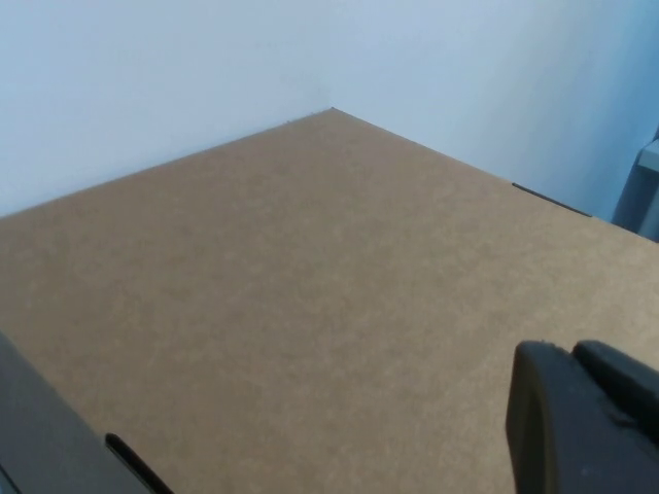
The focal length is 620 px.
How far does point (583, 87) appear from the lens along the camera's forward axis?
85.4 cm

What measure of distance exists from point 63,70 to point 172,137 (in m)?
0.082

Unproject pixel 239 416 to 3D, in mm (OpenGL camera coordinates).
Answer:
(-32, -63, -242)

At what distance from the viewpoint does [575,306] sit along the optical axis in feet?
1.035

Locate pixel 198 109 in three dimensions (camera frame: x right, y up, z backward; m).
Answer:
(-0.080, 0.094, -0.402)

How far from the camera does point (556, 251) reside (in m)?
0.353

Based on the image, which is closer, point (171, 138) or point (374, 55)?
point (171, 138)

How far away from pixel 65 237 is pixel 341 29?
0.256m

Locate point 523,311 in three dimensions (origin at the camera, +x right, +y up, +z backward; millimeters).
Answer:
(99, -28, -308)

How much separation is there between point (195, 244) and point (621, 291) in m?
0.225

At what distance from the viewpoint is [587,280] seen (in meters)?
0.334

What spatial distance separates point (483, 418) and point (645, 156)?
1.114m

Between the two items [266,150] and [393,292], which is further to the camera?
[266,150]

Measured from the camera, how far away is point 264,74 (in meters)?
0.429

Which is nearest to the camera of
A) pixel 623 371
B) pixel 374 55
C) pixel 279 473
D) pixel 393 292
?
pixel 623 371

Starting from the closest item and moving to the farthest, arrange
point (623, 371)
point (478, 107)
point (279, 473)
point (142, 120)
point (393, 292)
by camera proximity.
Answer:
point (623, 371) < point (279, 473) < point (393, 292) < point (142, 120) < point (478, 107)

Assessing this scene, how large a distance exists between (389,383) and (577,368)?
0.537 ft

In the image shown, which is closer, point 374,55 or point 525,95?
point 374,55

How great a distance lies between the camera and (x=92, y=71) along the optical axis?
13.41 inches

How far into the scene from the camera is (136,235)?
332mm

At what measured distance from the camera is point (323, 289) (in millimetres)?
308

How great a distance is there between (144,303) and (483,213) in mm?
207

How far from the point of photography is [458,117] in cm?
64.8
